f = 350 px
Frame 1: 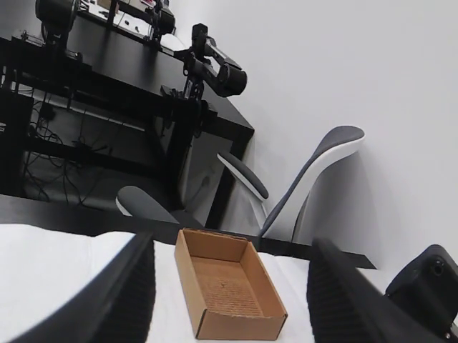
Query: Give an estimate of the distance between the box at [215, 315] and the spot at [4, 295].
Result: 21.5 cm.
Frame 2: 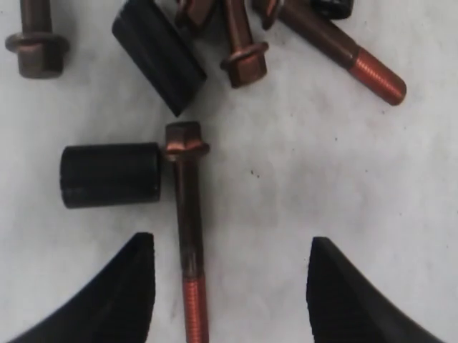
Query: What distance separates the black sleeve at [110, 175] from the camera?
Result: 11.7 cm.
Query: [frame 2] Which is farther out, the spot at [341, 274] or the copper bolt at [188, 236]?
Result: The copper bolt at [188, 236].
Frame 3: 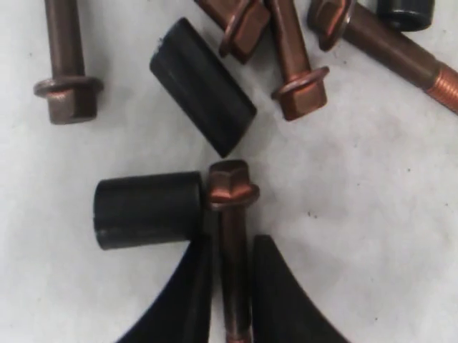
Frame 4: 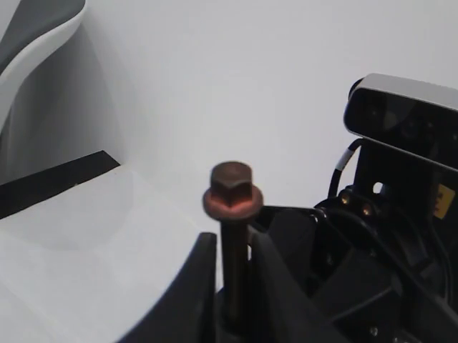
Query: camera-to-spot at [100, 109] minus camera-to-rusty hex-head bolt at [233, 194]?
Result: 46.1 cm.
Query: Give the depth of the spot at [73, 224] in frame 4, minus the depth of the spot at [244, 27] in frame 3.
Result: 37.6 cm.
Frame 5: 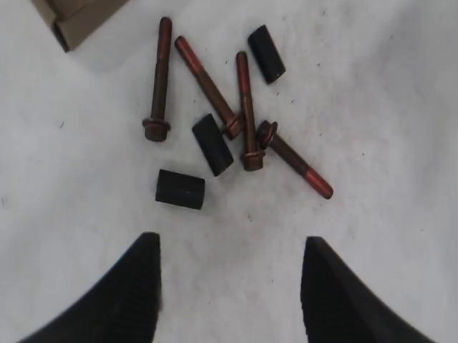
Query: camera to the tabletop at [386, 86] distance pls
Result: 28.7 cm.
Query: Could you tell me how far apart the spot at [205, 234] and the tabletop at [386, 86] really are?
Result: 18.6 cm.
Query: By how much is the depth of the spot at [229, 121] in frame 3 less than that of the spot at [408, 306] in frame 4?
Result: 3.6 cm.
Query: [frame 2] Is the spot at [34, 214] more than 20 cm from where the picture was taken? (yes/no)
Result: No.
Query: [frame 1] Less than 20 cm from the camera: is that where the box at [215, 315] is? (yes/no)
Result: No.
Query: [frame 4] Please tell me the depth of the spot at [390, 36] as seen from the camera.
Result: 39.1 cm.
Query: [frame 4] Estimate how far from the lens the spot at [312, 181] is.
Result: 47.0 cm.
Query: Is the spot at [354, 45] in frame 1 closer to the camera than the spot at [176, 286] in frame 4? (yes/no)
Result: No.
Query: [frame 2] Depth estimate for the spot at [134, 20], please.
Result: 11.3 cm.
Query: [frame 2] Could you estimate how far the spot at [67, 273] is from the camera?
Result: 13.3 cm.
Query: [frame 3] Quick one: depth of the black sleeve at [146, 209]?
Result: 10.1 cm.
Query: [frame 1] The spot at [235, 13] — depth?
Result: 138.7 cm.
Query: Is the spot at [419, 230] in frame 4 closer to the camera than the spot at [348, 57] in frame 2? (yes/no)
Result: No.
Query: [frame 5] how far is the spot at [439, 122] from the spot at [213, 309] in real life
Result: 23.3 cm.
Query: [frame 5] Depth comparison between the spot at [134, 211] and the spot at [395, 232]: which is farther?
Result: The spot at [395, 232].
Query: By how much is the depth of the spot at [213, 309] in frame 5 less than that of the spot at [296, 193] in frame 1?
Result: 41.0 cm.
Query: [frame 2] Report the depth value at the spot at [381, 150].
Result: 15.0 cm.
